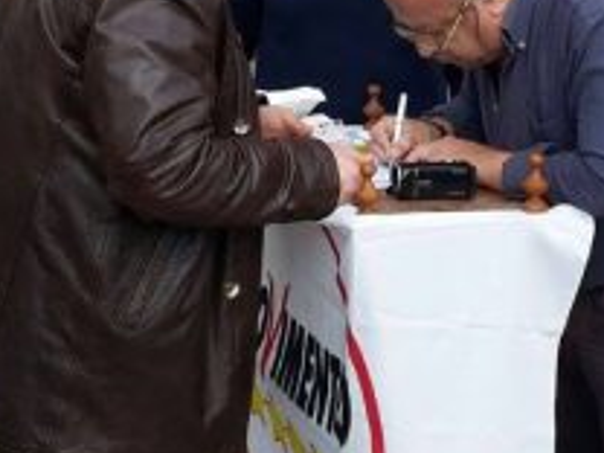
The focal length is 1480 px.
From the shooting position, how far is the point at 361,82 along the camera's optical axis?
3.02m

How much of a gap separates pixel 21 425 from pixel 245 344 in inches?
13.2

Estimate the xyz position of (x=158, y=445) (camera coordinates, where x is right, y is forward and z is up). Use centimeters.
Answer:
(-20, 210, -31)

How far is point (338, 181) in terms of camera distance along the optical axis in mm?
2068

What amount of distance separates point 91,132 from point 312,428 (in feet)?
2.11

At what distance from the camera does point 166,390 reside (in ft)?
6.84

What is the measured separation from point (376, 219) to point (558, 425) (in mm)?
728

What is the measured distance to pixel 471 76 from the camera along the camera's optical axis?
249cm

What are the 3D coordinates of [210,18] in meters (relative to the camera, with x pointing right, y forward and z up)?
(-0.12, 1.97, 0.28)

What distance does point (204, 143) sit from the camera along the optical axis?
1928 millimetres

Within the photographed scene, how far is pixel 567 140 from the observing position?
88.2 inches

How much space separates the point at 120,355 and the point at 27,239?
20cm

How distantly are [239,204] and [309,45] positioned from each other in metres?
1.11

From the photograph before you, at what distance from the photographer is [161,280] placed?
205 centimetres

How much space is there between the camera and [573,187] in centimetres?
209

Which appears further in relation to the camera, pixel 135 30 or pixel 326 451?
pixel 326 451

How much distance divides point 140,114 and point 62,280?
0.96ft

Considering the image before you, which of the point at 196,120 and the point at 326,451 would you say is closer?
the point at 196,120

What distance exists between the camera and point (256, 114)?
2164 mm

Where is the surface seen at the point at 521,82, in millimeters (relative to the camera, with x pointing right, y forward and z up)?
(339, 2268, 223)
